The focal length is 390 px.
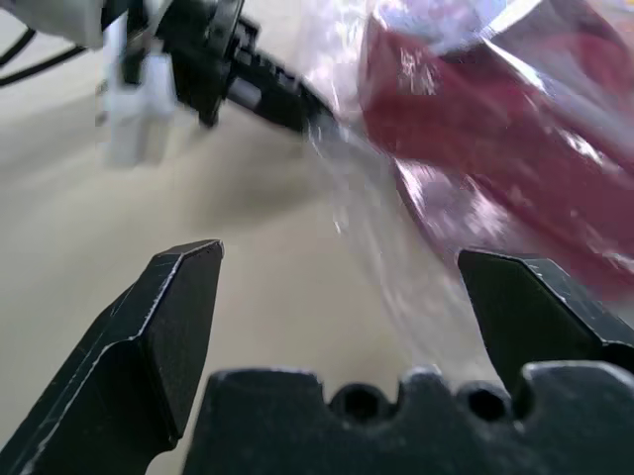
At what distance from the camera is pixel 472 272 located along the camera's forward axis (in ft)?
0.317

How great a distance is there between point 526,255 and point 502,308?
1.2 cm

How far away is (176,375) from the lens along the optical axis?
67 mm

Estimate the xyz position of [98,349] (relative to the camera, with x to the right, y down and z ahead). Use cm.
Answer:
(-3.1, 1.6, 5.7)

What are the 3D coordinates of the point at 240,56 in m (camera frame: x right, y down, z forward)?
(-0.037, -0.092, 0.199)

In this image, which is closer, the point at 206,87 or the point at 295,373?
the point at 295,373

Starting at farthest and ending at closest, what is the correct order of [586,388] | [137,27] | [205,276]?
1. [137,27]
2. [205,276]
3. [586,388]

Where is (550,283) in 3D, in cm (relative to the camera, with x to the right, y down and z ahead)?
(4.3, 0.8, 7.0)

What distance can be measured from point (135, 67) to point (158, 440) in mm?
157

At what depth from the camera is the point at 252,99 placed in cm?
21.2

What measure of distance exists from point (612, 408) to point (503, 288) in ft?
0.119

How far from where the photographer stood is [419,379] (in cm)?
5.7

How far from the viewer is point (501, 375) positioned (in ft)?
0.267

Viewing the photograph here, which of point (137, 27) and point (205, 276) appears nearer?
point (205, 276)

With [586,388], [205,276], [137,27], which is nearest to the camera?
[586,388]

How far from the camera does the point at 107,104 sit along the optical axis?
16.9cm

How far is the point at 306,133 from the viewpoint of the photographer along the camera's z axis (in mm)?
231

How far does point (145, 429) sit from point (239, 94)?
181 millimetres

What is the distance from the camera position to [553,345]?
6.7cm

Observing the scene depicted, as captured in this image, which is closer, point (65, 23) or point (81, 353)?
point (81, 353)

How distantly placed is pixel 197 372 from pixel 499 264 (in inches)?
2.63

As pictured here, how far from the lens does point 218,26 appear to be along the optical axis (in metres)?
0.192

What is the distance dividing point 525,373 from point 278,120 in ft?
0.644
